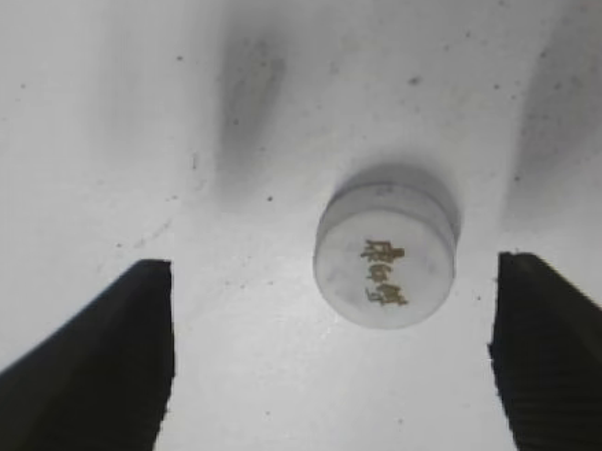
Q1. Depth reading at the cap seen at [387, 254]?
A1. 13.3 cm

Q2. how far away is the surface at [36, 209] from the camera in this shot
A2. 15.9 cm

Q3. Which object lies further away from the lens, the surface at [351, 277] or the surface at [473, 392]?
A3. the surface at [473, 392]

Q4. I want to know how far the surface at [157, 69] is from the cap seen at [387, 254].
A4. 5.9 cm

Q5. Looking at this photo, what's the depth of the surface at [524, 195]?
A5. 13.3 cm

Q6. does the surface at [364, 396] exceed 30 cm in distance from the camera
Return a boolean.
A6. false

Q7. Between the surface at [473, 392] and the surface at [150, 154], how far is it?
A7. 9.2 cm

